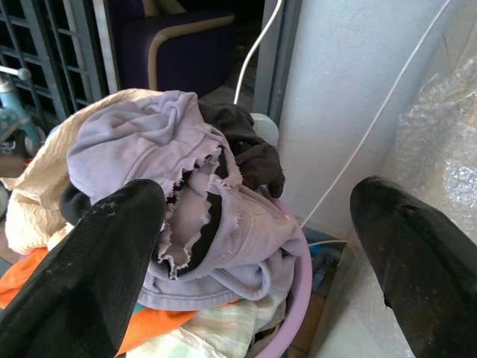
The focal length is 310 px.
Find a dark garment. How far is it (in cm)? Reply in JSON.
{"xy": [257, 159], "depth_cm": 38.8}
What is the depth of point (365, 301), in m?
0.41
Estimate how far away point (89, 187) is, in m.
0.27
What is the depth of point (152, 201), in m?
0.09
